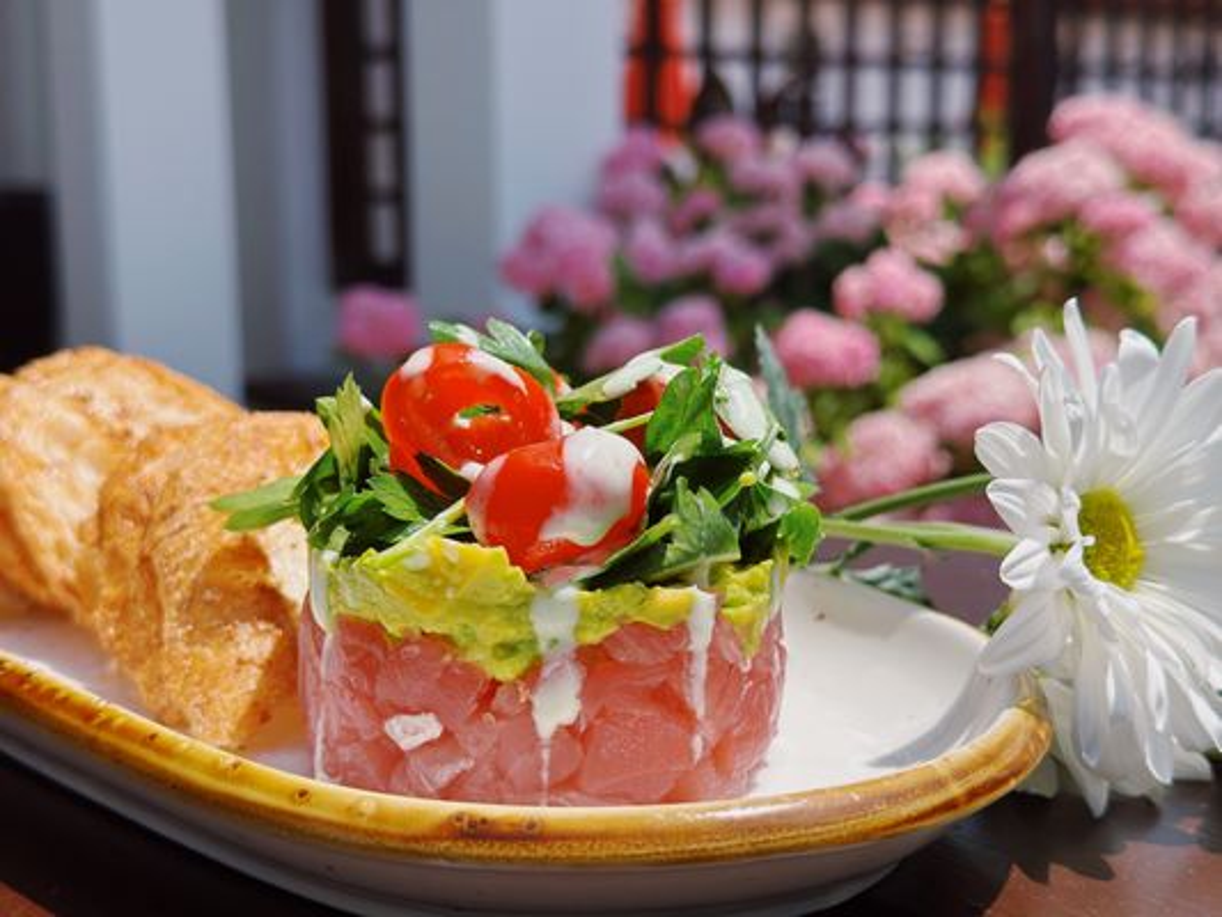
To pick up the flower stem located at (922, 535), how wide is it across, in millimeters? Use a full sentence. The estimated width of the flower stem located at (922, 535) is 4 millimetres.
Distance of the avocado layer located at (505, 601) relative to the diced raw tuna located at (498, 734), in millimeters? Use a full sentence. The distance from the diced raw tuna located at (498, 734) to the avocado layer located at (505, 601) is 23 millimetres.
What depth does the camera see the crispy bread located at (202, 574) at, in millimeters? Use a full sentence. The distance between the lens and the crispy bread located at (202, 574) is 498 millimetres.
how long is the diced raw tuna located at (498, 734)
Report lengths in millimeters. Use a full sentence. Along its longest axis, the diced raw tuna located at (498, 734) measures 73 millimetres.
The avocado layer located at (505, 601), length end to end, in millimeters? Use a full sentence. The real-world length of the avocado layer located at (505, 601) comes to approximately 68 millimetres.
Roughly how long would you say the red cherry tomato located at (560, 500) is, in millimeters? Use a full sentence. The estimated length of the red cherry tomato located at (560, 500) is 28 millimetres.
